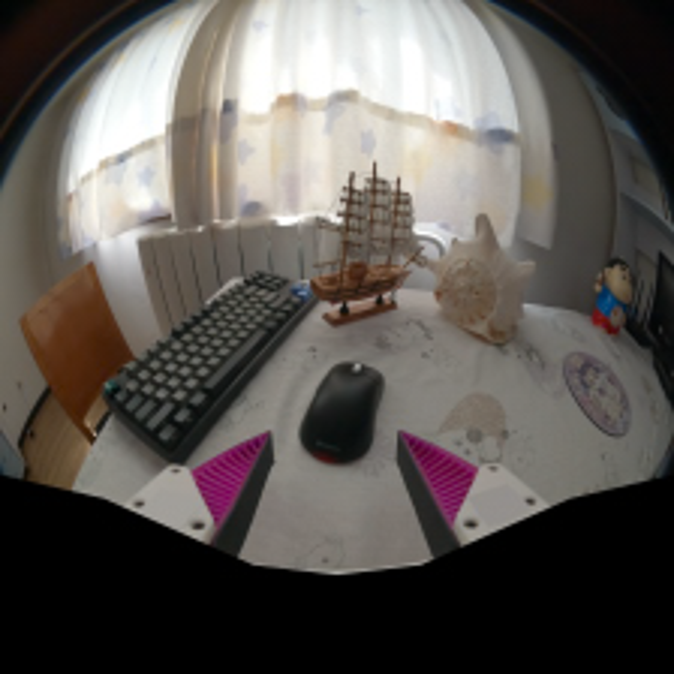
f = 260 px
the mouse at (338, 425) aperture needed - 0.059 meters
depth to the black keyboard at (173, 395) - 0.217 meters
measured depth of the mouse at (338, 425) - 0.223 meters
